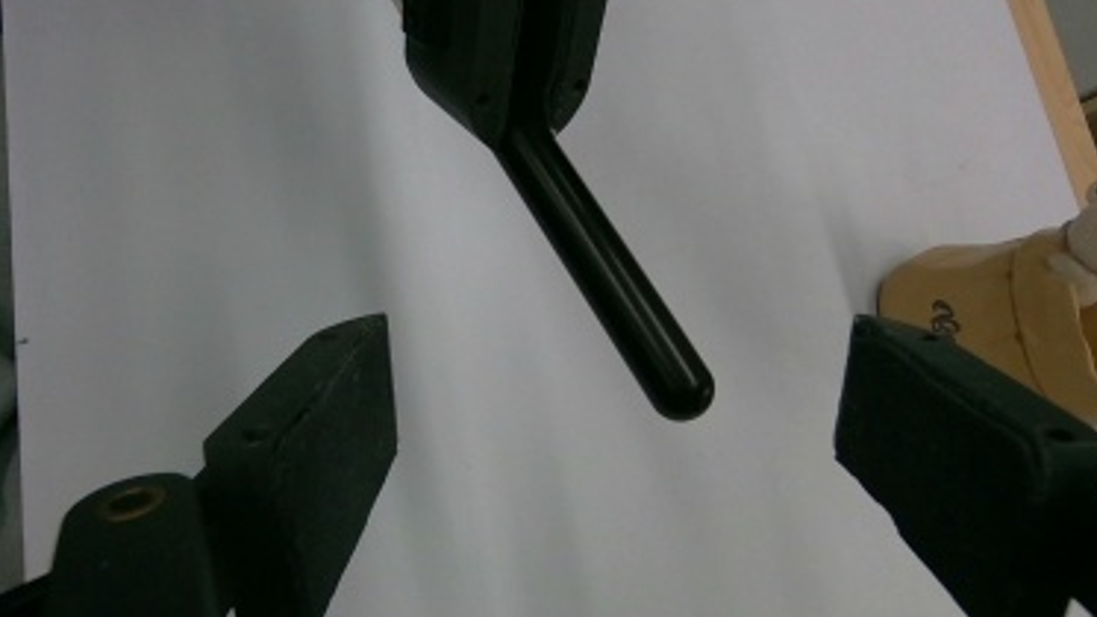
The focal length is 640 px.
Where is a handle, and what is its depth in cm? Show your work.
Location: (642, 327)
Edge pixels: (508, 127), (698, 414)
Size in pixels = sqrt((698 - 508)**2 + (414 - 127)**2) = 344 px
True size ~ 6.4 cm
Depth = focal length * true size / size in pixels = 640 * 6.4 / 344 = 11.9 cm
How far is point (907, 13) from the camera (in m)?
0.35
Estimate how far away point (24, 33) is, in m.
0.18
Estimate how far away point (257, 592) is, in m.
0.07
